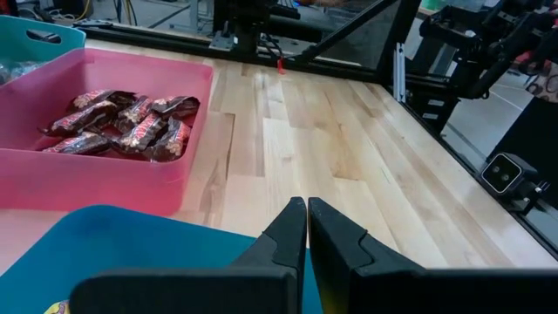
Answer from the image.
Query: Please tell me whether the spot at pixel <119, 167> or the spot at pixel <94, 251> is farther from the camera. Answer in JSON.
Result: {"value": "spot at pixel <119, 167>"}
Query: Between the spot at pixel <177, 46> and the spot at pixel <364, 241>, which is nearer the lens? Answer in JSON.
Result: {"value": "spot at pixel <364, 241>"}
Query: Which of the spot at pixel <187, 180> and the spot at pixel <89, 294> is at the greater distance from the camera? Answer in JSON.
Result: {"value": "spot at pixel <187, 180>"}
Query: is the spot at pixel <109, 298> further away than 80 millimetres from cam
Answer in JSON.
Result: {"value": false}
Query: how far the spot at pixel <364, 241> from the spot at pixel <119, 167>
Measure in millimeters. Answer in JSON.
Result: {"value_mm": 206}
